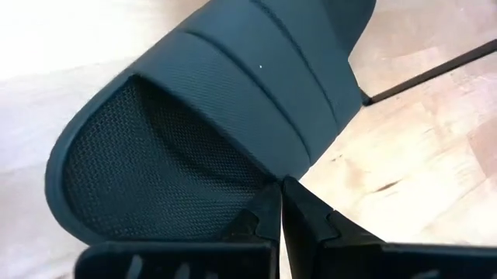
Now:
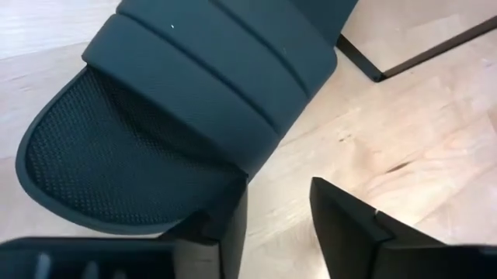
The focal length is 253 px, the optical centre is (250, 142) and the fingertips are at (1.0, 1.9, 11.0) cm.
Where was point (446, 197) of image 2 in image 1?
[432, 216]
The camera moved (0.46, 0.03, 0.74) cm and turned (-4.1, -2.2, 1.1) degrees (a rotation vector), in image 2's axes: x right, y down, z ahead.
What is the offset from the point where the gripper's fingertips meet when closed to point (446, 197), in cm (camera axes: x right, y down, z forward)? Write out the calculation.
Same point in image 1: (432, 216)
Lens distortion: small
With the camera's turn undone = (432, 216) rotated by (4.1, 2.2, -1.1) degrees = (445, 195)
Shift in y = 195 - 197 = -2 px, too small to triangulate
Depth ≈ 21.5 cm
Right of the camera ≈ 16.9 cm
Down from the camera ≈ 4.8 cm
From the fingertips = (right, down, depth) - fingertips = (16.9, 4.8, 21.5) - (1.0, 1.9, 11.0) = (15.9, 2.9, 10.5) cm
If I closed now, would that point be between the fingertips? no
